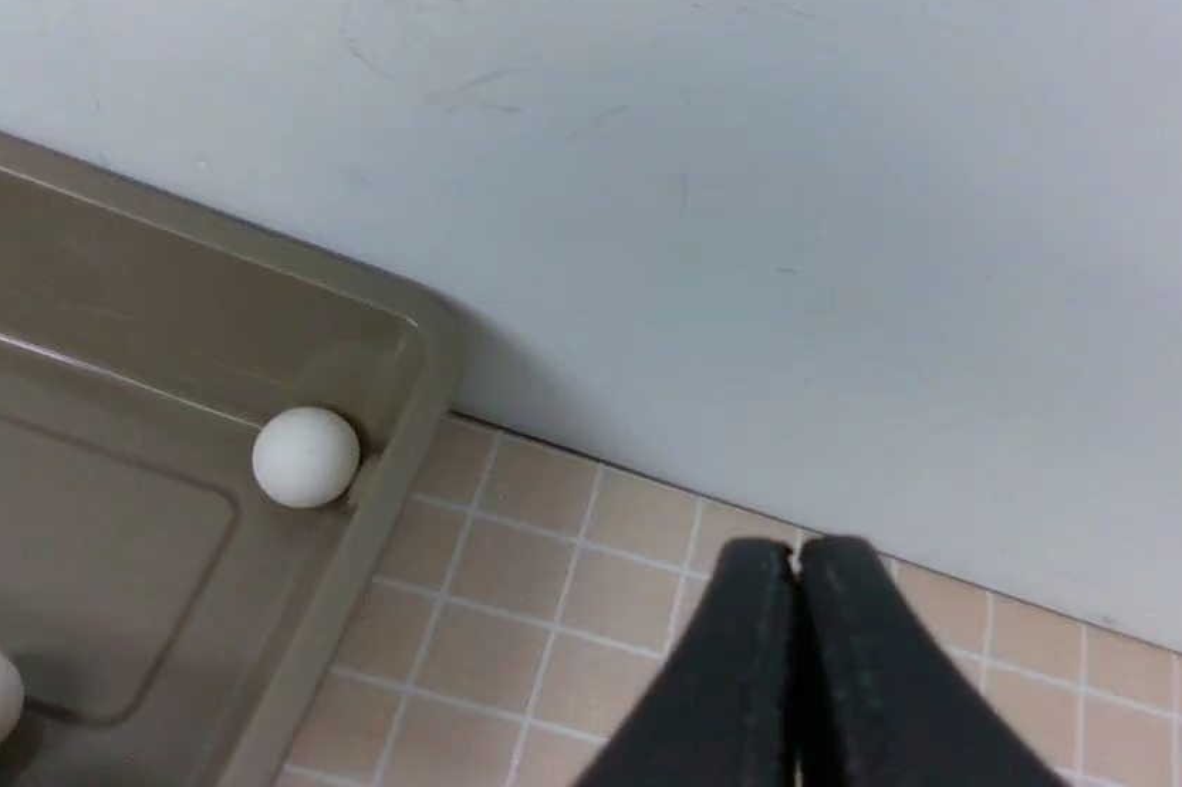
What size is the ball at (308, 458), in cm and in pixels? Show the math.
Physical size ≈ 3.9 cm
Opposite edges: (253, 458), (358, 458)
Size in pixels = 358 - 253 = 105 px
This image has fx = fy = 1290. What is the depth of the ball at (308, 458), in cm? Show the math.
Depth = focal length · physical size / size in pixels = 1290 · 3.9 / 105 = 47.9 cm
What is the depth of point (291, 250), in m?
0.489
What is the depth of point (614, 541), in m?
0.560
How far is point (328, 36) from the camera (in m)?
0.410
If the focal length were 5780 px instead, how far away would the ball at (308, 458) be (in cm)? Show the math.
Depth = focal length · physical size / size in pixels = 5780 · 3.9 / 105 = 214.7 cm
